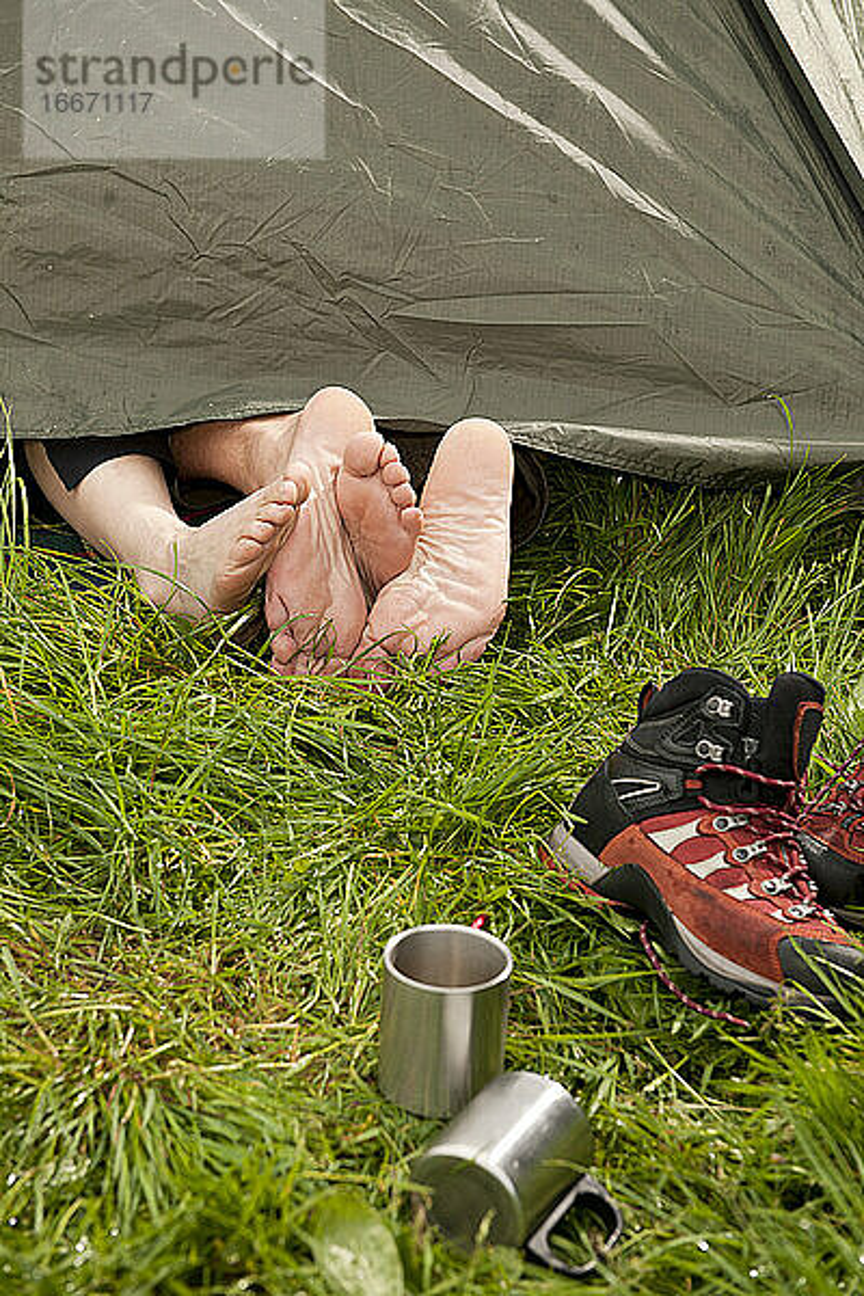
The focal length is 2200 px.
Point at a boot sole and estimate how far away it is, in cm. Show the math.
Pixel: (672, 927)
Endpoints: (549, 839), (834, 1005)
Apparent size = sqrt((834 - 549)^2 + (1005 - 839)^2) = 330 px
True size ≈ 22.7 cm
Depth = focal length * true size / apparent size = 2200 * 22.7 / 330 = 151.3 cm
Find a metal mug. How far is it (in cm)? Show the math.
Pixel: (517, 1169)
Endpoints: (456, 1117), (608, 1249)
Apparent size = sqrt((608 - 456)^2 + (1249 - 1117)^2) = 201 px
True size ≈ 11.6 cm
Depth = focal length * true size / apparent size = 2200 * 11.6 / 201 = 127.0 cm
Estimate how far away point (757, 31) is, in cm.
195.5
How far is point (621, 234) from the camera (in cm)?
197.2
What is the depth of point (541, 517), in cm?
205.2
